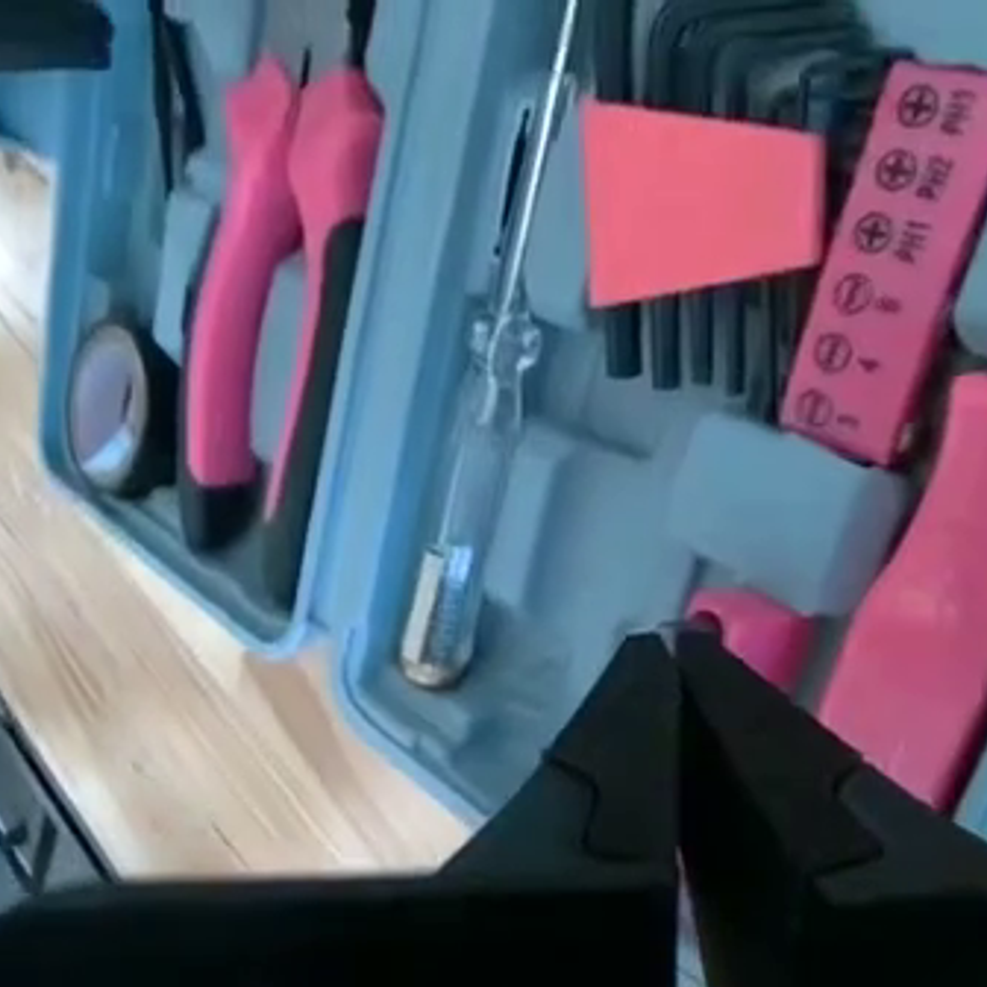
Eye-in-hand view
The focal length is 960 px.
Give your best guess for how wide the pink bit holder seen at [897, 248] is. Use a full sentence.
The real width of the pink bit holder seen at [897, 248] is roughly 1.7 centimetres.

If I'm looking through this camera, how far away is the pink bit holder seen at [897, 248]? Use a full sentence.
The pink bit holder seen at [897, 248] appears at a camera distance of 11.9 centimetres.

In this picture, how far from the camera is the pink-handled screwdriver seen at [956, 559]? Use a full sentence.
Relative to the camera, the pink-handled screwdriver seen at [956, 559] sits at a depth of 11.3 centimetres.

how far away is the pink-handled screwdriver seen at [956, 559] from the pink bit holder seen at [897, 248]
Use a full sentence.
Taking depth into account, the pink bit holder seen at [897, 248] and the pink-handled screwdriver seen at [956, 559] are 4.0 centimetres apart.

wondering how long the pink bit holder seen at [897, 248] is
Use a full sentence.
The estimated length of the pink bit holder seen at [897, 248] is 4.8 centimetres.

